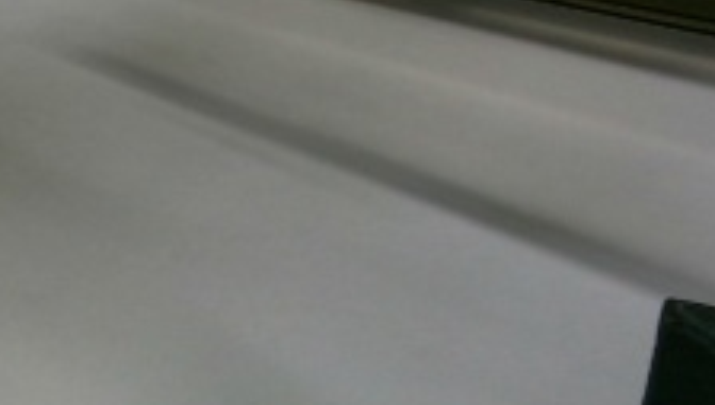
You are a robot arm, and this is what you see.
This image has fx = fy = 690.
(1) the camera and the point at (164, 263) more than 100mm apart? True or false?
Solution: true
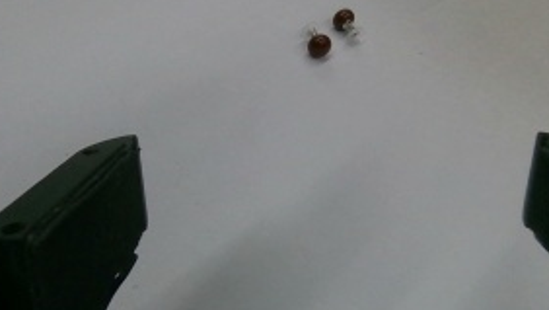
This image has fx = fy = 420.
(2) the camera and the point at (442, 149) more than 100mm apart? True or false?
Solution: true
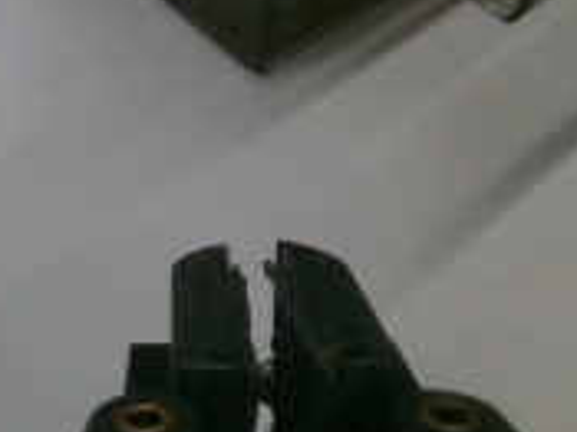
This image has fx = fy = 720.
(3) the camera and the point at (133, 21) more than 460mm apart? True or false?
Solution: false
